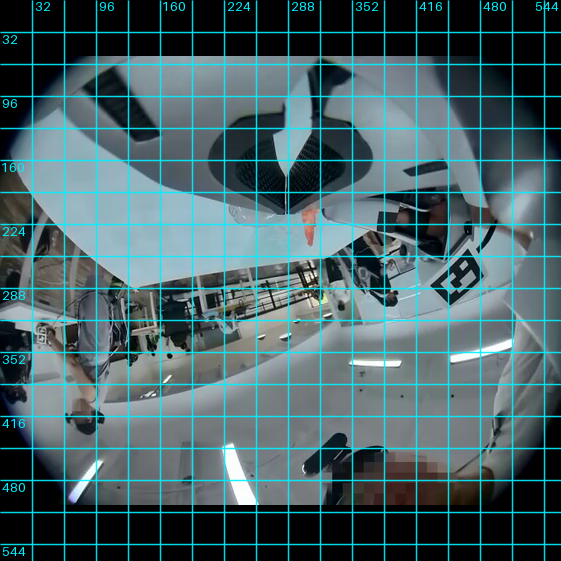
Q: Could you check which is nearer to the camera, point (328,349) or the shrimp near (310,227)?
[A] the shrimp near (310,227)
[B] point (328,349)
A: [A] the shrimp near (310,227)
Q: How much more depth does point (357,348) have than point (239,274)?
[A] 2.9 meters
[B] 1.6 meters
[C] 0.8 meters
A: [C] 0.8 meters
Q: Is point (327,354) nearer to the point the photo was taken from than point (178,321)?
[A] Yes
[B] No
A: [B] No
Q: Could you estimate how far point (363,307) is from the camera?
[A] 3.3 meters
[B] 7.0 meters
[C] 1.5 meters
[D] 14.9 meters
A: [A] 3.3 meters
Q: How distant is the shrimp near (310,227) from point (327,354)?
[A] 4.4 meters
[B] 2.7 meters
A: [A] 4.4 meters
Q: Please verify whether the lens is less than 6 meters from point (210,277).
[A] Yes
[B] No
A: [A] Yes
